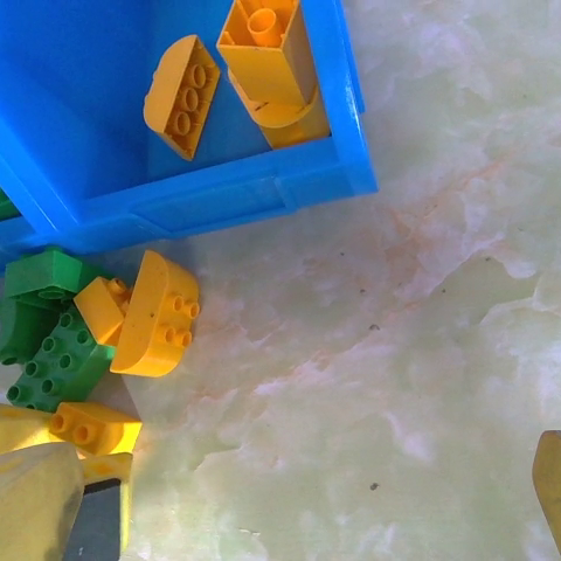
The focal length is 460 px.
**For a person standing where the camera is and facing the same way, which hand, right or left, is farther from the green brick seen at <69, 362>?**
Right.

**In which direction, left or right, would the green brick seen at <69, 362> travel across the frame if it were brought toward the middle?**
Right.

